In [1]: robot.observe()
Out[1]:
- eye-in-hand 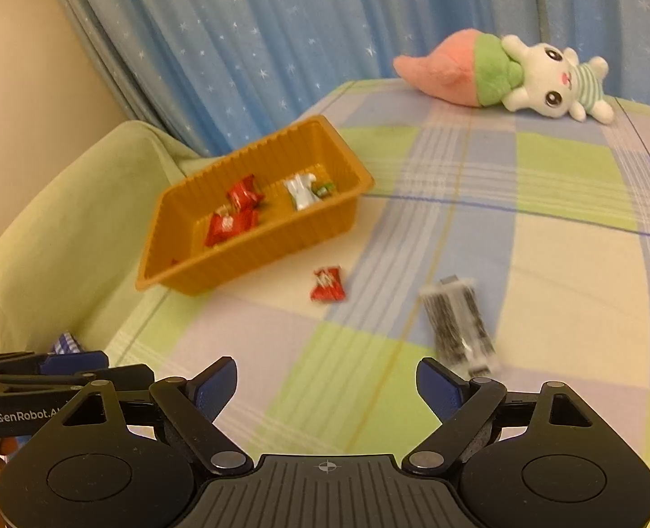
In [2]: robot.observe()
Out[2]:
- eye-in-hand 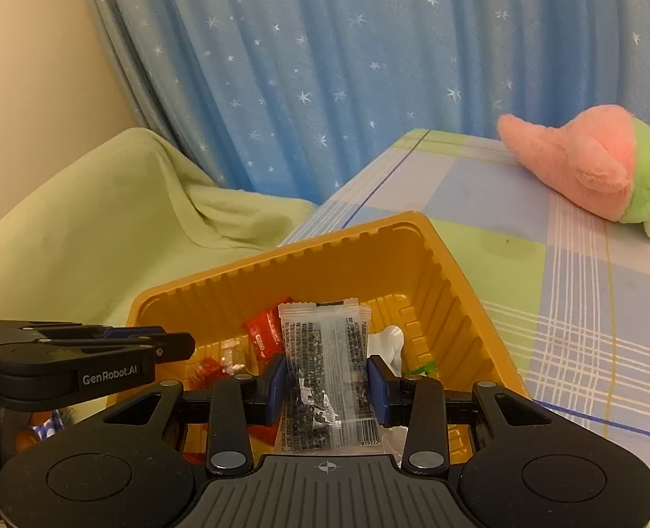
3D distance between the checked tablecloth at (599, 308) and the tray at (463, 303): 162 mm
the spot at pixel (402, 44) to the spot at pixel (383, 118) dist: 180 mm
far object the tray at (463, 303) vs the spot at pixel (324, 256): the spot at pixel (324, 256)
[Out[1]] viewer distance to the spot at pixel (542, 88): 371 mm
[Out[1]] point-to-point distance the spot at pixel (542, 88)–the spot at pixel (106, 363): 616 mm
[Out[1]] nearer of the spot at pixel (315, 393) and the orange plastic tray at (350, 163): the spot at pixel (315, 393)
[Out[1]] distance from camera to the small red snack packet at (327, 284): 309 mm
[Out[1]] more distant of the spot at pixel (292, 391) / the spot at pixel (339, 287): the spot at pixel (339, 287)
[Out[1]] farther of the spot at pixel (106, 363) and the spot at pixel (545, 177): the spot at pixel (545, 177)
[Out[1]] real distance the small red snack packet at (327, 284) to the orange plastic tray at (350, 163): 132 mm
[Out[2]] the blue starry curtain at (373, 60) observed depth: 575 mm
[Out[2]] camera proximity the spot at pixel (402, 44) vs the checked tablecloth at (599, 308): the checked tablecloth at (599, 308)
